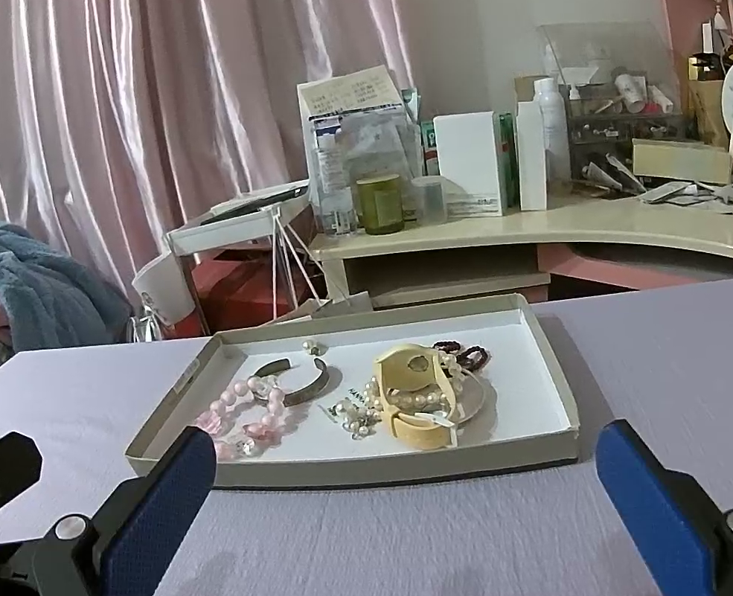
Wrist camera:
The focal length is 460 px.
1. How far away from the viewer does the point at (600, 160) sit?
85cm
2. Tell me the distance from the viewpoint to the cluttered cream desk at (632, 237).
60cm
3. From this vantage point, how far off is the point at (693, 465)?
20cm
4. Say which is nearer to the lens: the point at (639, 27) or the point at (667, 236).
the point at (667, 236)
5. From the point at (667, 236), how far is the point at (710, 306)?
27cm
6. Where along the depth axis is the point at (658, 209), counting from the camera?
68cm
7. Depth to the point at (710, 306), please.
34cm
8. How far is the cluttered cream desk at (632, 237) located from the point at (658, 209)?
15cm
